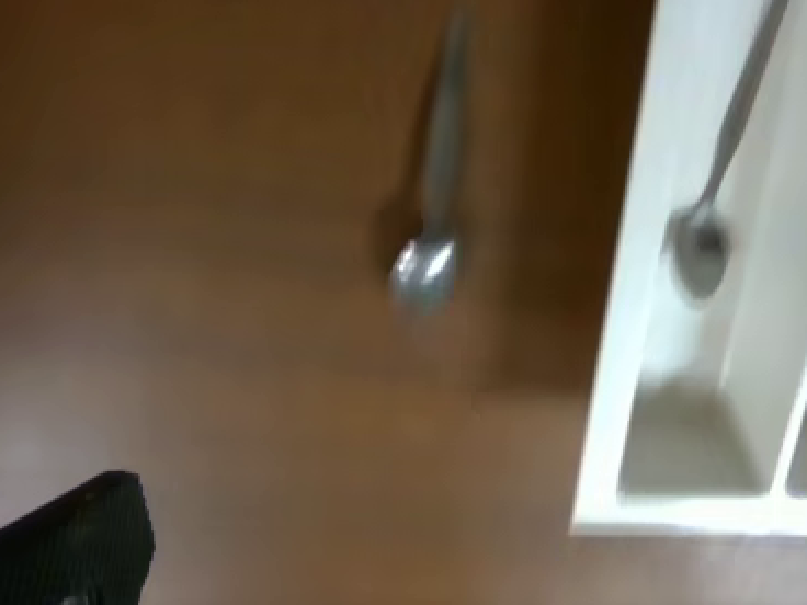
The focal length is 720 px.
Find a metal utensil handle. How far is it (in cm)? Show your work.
Position in the image: (448, 108)
Opposite edges: (433, 233), (461, 9)
Apparent size = sqrt((461 - 433)^2 + (233 - 9)^2) = 226 px
Real size: about 9.6 cm
Distance = focal length * real size / apparent size = 720 * 9.6 / 226 = 30.6 cm
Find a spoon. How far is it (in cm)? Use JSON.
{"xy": [700, 231], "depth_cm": 32.7}
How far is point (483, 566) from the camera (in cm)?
37.7
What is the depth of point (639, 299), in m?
0.285
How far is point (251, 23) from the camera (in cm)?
28.6
